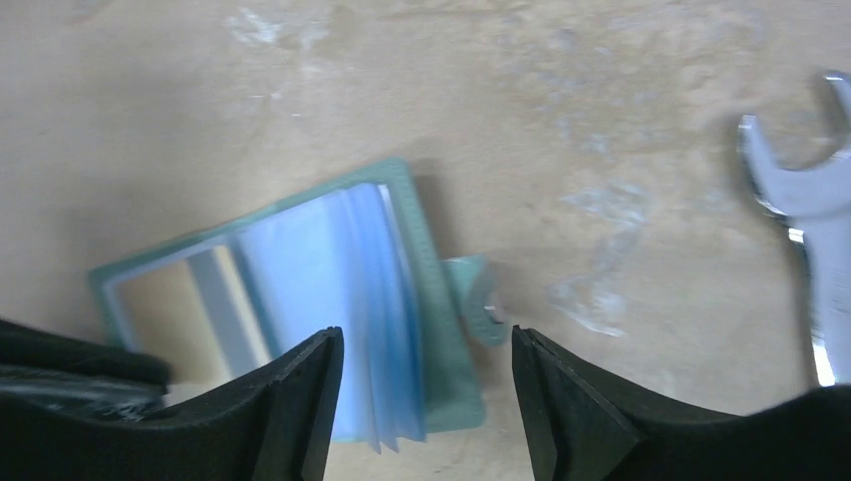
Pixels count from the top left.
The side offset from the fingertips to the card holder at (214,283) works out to 3 inches to the left.
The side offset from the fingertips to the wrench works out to 5 inches to the right.
